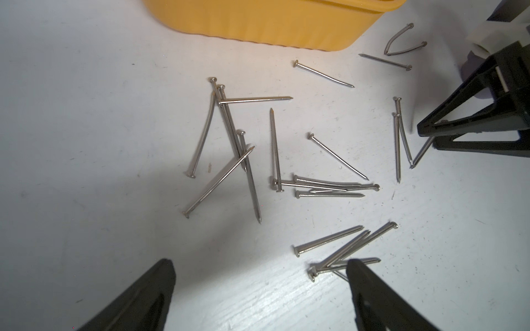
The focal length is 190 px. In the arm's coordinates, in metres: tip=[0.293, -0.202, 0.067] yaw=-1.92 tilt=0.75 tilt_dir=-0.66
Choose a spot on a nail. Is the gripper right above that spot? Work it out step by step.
Nail: at (297, 64)
Spot straight below the gripper: (243, 246)
Error right in the image ≈ 0.051 m
Error up in the image ≈ 0.161 m
Image right, in the arm's axes = (cos(yaw), sin(yaw)) = (cos(-1.92), sin(-1.92)) = (-0.342, -0.940)
Image up, in the arm's axes = (-sin(yaw), cos(yaw)) = (0.940, -0.342)
Move = error right * image right + error up * image up = 0.051 * (-0.342, -0.940) + 0.161 * (0.940, -0.342) = (0.134, -0.103) m
Goal = tip + move = (0.293, -0.202) + (0.134, -0.103) = (0.427, -0.305) m
Length of the move = sqrt(0.134^2 + (-0.103)^2) = 0.169 m
Lined up (within 0.02 m)? 0.169 >= 0.02, so no
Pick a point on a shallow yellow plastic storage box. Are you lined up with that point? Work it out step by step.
Shallow yellow plastic storage box: at (315, 24)
Spot straight below the gripper: (243, 246)
Error right in the image ≈ 0.053 m
Error up in the image ≈ 0.176 m
Image right, in the arm's axes = (cos(yaw), sin(yaw)) = (cos(-1.92), sin(-1.92)) = (-0.342, -0.940)
Image up, in the arm's axes = (-sin(yaw), cos(yaw)) = (0.940, -0.342)
Move = error right * image right + error up * image up = 0.053 * (-0.342, -0.940) + 0.176 * (0.940, -0.342) = (0.147, -0.110) m
Goal = tip + move = (0.293, -0.202) + (0.147, -0.110) = (0.440, -0.312) m
Length of the move = sqrt(0.147^2 + (-0.110)^2) = 0.184 m
Lined up (within 0.02 m)? 0.184 >= 0.02, so no
